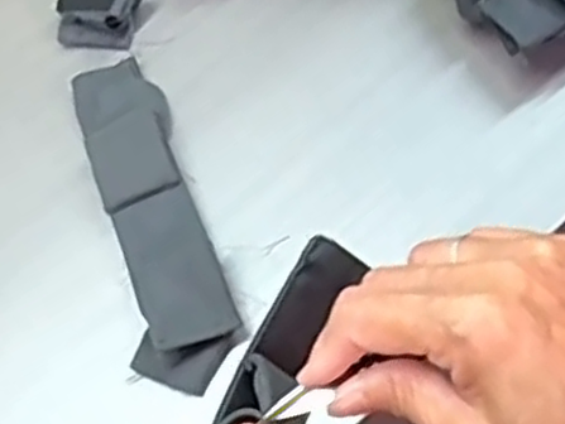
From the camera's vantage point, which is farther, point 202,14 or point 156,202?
point 202,14

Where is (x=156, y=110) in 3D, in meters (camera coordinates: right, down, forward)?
(-0.076, -0.062, 0.559)

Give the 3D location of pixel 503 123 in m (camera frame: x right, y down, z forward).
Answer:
(0.130, -0.053, 0.522)

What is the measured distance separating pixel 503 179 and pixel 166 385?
0.725ft

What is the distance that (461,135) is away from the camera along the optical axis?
0.528 meters

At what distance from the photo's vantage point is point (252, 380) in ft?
1.085

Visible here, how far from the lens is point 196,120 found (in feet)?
1.837

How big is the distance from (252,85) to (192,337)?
17.3cm

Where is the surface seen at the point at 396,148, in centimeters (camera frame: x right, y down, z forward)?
(6.8, -3.8, 53.6)

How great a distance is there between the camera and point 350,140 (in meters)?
0.544

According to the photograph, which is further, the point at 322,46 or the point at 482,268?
the point at 322,46

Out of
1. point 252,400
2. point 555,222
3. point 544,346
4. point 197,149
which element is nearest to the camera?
point 544,346

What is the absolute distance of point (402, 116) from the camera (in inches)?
21.30

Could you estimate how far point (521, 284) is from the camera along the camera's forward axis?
0.275 meters

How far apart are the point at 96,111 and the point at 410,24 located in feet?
0.653

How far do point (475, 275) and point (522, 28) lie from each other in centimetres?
26.3

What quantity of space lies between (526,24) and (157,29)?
23.5cm

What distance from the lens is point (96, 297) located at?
52.0 centimetres

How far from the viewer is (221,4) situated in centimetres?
58.9

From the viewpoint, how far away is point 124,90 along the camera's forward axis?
0.560 m

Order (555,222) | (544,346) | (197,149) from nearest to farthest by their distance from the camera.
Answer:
(544,346) < (555,222) < (197,149)

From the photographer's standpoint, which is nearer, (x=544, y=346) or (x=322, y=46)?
(x=544, y=346)

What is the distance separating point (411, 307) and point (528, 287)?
3.8cm
